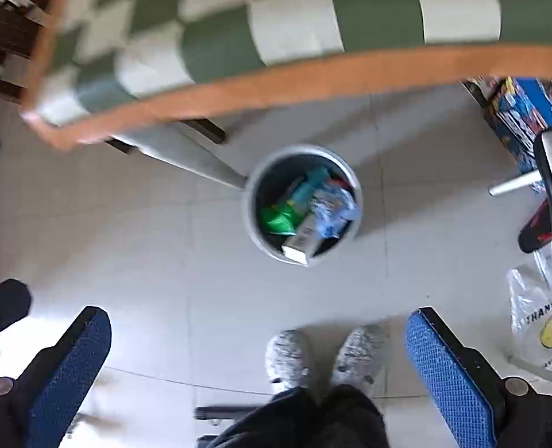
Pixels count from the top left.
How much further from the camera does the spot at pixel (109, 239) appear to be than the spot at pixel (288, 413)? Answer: 49.7 centimeters
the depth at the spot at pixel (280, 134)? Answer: 106.3 centimeters
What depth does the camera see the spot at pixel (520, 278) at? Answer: 80.6 centimeters
